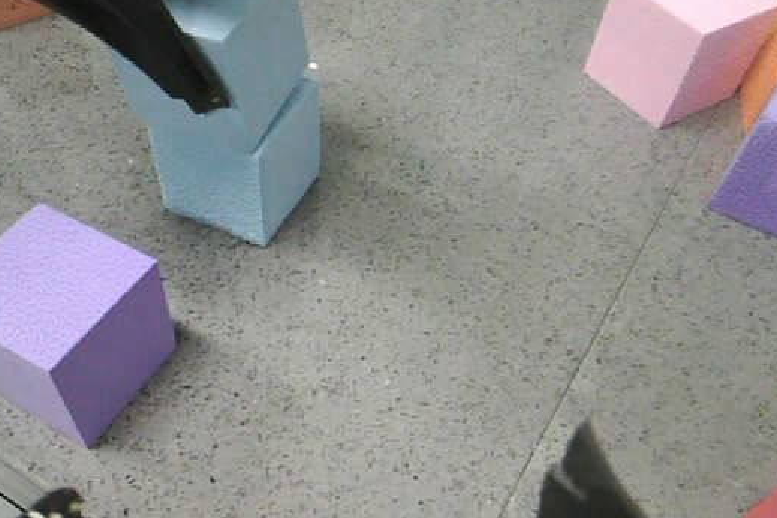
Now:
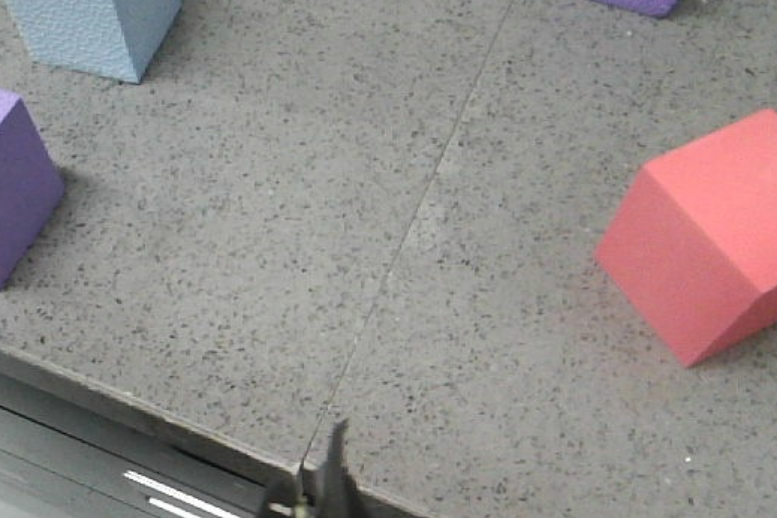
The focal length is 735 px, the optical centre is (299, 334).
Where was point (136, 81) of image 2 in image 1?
[264, 244]
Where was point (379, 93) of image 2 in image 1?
[512, 291]
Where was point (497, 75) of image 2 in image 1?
[642, 291]
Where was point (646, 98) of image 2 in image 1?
out of view
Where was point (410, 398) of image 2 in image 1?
out of view
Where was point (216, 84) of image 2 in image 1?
[343, 257]
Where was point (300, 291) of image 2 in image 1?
[409, 501]
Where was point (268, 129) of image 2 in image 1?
[392, 312]
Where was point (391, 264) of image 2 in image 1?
[514, 487]
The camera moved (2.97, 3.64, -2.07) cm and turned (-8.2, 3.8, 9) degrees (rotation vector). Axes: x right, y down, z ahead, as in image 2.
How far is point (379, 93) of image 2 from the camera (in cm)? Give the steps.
Same point in image 1: (512, 291)
Lens distortion: small
Corrected for the turn = (512, 291) rotated by (8.2, -3.8, -9) degrees = (447, 156)
Parallax in x = 447 − 379 = 68 px
Pixels from centre = 447 − 299 = 148 px
Depth = (focal length × move right − pixels from centre × move ahead) / parallax = (735 × 2.97 − 148 × (-2.07)) / 68 = (2182.95 − (-306.36)) / 68 = 2489.31 / 68 = 36.6 cm
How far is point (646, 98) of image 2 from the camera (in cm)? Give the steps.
Same point in image 1: out of view, so can't triangulate
Depth by eye ≈ 36.4 cm
